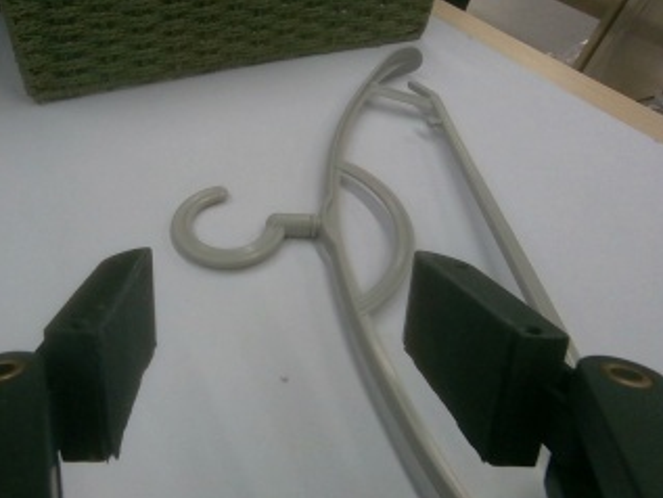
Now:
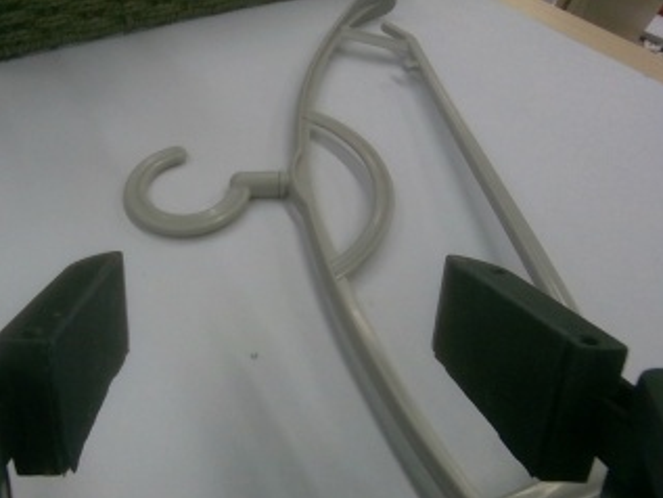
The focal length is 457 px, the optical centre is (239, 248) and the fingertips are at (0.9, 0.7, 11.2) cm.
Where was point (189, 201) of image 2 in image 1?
[229, 237]
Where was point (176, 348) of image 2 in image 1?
[215, 369]
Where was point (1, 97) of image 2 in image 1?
[63, 132]
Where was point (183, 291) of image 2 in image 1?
[222, 318]
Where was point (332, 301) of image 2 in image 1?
[356, 335]
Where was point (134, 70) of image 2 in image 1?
[182, 113]
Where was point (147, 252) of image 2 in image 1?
[191, 280]
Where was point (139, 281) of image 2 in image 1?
[183, 306]
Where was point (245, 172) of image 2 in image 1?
[281, 213]
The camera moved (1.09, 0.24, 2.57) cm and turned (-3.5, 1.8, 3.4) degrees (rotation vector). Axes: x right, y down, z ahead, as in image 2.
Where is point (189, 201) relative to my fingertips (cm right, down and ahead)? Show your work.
Match in image 1: (229, 237)
Lens distortion: small
Corrected for the turn = (229, 237) rotated by (3.5, -1.8, -3.4) degrees = (213, 210)
Disparity in x = 213 - 189 = 24 px
Pixels from centre = 213 - 239 = -26 px
Depth = (focal length · move right - pixels from centre · move ahead) / disparity = (457 · 1.09 - (-26) · 2.57) / 24 = (498.13 - (-66.82)) / 24 = 564.95 / 24 = 23.5 cm
Right of the camera = (x - centre x) · depth / focal length = (189 - 239) · 23.5 / 457 = -2.6 cm
Down from the camera = (y - centre y) · depth / focal length = (201 - 248) · 23.5 / 457 = -2.4 cm
From the fingertips = (right, down, depth) - fingertips = (-2.6, -2.4, 23.5) - (0.9, 0.7, 11.2) = (-3.5, -3.1, 12.3) cm
Would the fingertips close on that exact spot? no
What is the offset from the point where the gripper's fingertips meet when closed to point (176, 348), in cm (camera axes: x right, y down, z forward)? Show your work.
Match in image 1: (215, 369)
Lens distortion: small
Corrected for the turn = (215, 369) rotated by (3.5, -1.8, -3.4) degrees = (207, 341)
Disparity in x = 207 - 176 = 31 px
Pixels from centre = 207 - 239 = -32 px
Depth = (focal length · move right - pixels from centre · move ahead) / disparity = (457 · 1.09 - (-32) · 2.57) / 31 = (498.13 - (-82.24)) / 31 = 580.37 / 31 = 18.7 cm
Right of the camera = (x - centre x) · depth / focal length = (176 - 239) · 18.7 / 457 = -2.6 cm
Down from the camera = (y - centre y) · depth / focal length = (348 - 248) · 18.7 / 457 = 4.1 cm
From the fingertips = (right, down, depth) - fingertips = (-2.6, 4.1, 18.7) - (0.9, 0.7, 11.2) = (-3.5, 3.4, 7.5) cm
Would the fingertips close on that exact spot? no
